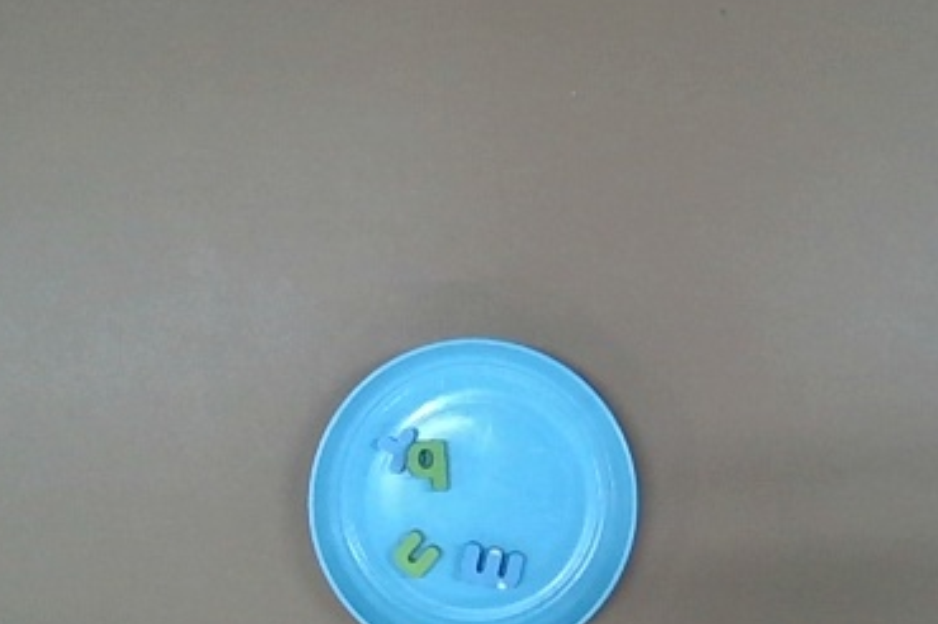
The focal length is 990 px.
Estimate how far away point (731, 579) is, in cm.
63.1
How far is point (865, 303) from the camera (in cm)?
63.6
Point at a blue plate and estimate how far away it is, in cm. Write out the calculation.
Location: (472, 500)
Edge pixels: (310, 503), (635, 503)
Size in the image = 635 − 310 = 325 px
True size ≈ 19.9 cm
Distance from the camera = focal length × true size / size in the image = 990 × 19.9 / 325 = 60.6 cm
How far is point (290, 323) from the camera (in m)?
0.619
